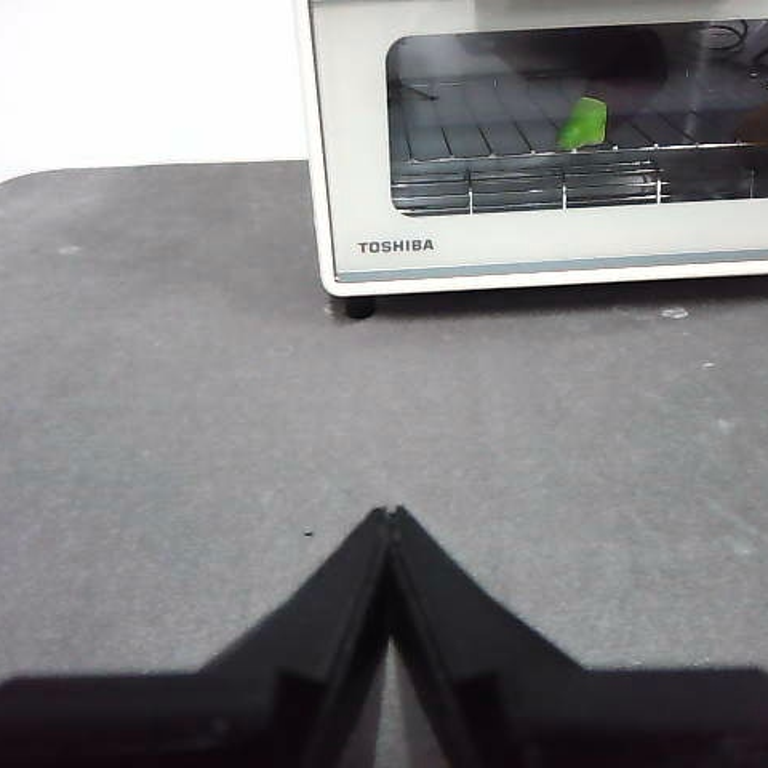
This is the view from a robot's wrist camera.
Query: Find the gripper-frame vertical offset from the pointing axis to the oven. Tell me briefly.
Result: Looks like 3.7 cm up.
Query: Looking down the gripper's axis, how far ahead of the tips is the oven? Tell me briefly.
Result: 29.5 cm from the fingertips.
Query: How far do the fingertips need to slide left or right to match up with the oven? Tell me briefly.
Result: 19.7 cm right to line up with the oven.
